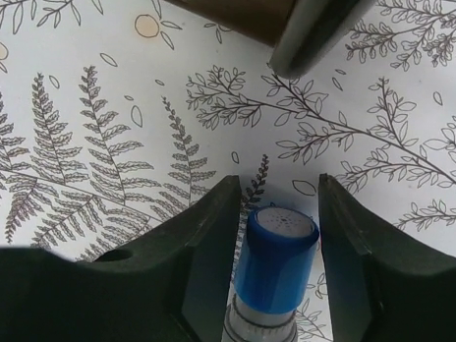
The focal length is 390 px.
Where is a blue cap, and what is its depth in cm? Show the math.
Location: (282, 235)
Edge pixels: (262, 312), (288, 209)
Apparent span = √((288 − 262)² + (312 − 209)²) = 106 px
True span ≈ 3.5 cm
Distance from the camera = focal length × true span / apparent span = 390 × 3.5 / 106 = 12.9 cm
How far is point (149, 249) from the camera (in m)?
0.078
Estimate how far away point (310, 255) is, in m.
0.130
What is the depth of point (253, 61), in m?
0.137
